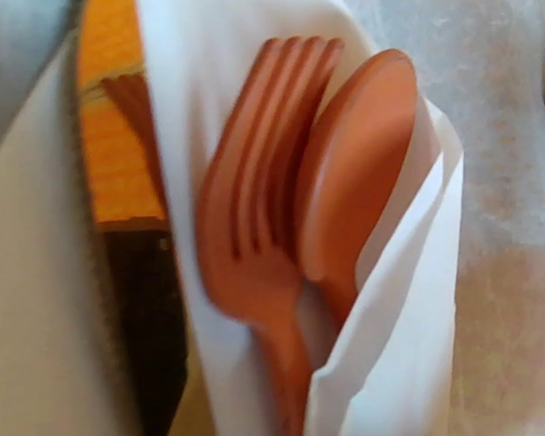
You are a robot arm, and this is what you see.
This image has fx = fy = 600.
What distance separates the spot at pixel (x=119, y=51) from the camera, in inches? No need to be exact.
Looks like 3 inches.
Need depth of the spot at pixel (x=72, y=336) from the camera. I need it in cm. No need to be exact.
8 centimeters from the camera.
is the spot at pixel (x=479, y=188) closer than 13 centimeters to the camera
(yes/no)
no
